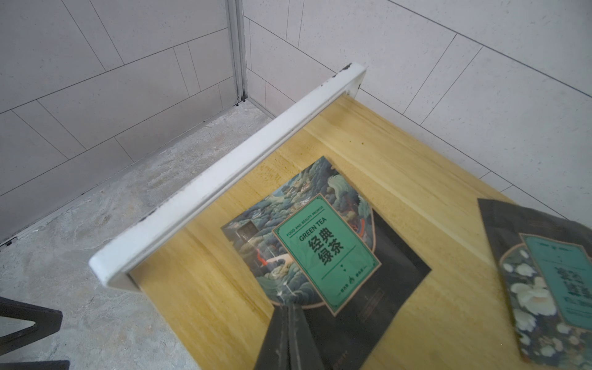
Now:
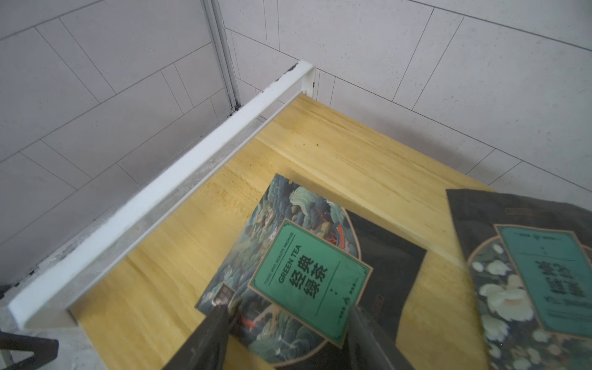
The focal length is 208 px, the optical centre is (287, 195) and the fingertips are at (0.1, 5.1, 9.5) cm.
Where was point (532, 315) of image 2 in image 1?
[555, 311]
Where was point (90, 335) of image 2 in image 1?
[153, 300]
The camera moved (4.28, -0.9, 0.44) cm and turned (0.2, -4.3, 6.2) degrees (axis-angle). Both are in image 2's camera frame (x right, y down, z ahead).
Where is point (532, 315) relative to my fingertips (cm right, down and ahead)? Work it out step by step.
In image 1: (555, 311)
Lens distortion: small
With the camera's turn undone = (555, 311) rotated by (-0.2, 4.3, -6.2) degrees = (615, 291)
Disparity in x = 615 - 532 = 83 px
Pixels from centre = 615 - 287 = 328 px
Depth = (focal length * move right - pixels from centre * move ahead) / disparity = (208 * 4.28 - 328 * 0.44) / 83 = (890.24 - 144.32) / 83 = 745.92 / 83 = 9.0 cm
Right of the camera ≈ 10.7 cm
Down from the camera ≈ 4.8 cm
From the fingertips = (right, down, depth) - fingertips = (10.7, 4.8, 9.0) - (0.1, 5.1, 9.5) = (10.6, -0.3, -0.5) cm
Is that point where the fingertips would close? no
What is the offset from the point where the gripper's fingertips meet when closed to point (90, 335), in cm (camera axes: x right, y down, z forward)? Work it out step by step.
In image 1: (153, 300)
Lens distortion: small
With the camera's turn undone = (153, 300) rotated by (-0.2, 4.3, -6.2) degrees = (185, 309)
Disparity in x = 185 - 90 = 95 px
Pixels from centre = 185 - 287 = -102 px
Depth = (focal length * move right - pixels from centre * move ahead) / disparity = (208 * 4.28 - (-102) * 0.44) / 95 = (890.24 - (-44.88)) / 95 = 935.12 / 95 = 9.8 cm
Right of the camera ≈ -9.4 cm
Down from the camera ≈ 6.2 cm
From the fingertips = (right, down, depth) - fingertips = (-9.4, 6.2, 9.8) - (0.1, 5.1, 9.5) = (-9.5, 1.1, 0.3) cm
Is that point where the fingertips would close? no
